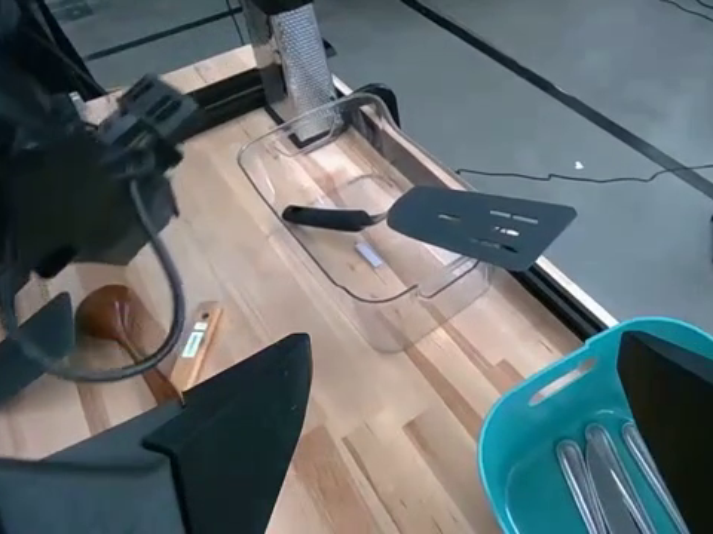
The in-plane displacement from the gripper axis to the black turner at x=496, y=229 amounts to 5cm to the right and 6cm down.
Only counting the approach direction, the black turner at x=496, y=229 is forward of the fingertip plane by 29cm.
